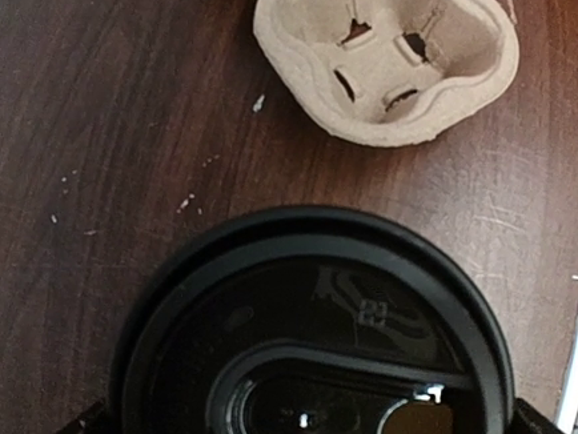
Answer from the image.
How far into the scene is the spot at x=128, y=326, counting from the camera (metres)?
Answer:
0.087 m
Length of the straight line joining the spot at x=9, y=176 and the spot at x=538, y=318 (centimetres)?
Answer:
29.3 cm
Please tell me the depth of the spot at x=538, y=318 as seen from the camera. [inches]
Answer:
7.5 in
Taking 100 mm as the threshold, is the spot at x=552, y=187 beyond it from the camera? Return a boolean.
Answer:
true
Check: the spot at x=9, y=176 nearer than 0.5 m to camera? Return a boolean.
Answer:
true
